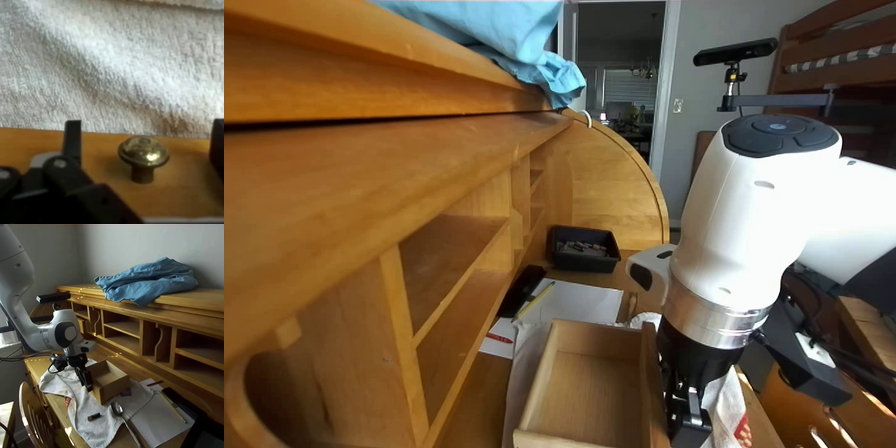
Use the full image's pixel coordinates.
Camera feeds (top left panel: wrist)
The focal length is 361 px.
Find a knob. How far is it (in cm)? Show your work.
Position in the image: (143, 152)
Endpoints: (122, 142), (155, 168)
Size in the image = √((155 - 122)² + (168 - 142)²) = 42 px
Actual size ≈ 1.8 cm
Depth = focal length × actual size / size in the image = 361 × 1.8 / 42 = 15.5 cm
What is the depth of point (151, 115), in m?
0.190
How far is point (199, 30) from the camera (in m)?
0.168
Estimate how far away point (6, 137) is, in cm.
18.4
